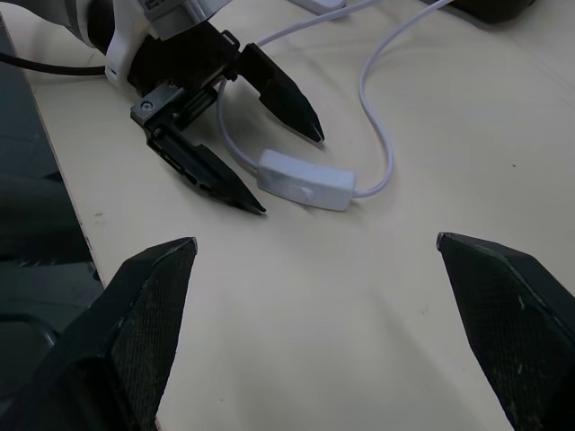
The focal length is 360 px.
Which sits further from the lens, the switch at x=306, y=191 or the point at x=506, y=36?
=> It would be the point at x=506, y=36.
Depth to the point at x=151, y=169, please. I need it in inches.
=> Its depth is about 8.7 in.
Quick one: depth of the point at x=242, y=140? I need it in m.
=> It's 0.239 m away.
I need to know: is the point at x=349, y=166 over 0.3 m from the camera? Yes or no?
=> no
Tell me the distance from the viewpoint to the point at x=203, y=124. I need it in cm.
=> 24.1 cm from the camera.
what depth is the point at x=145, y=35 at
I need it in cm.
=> Its depth is about 18.5 cm.
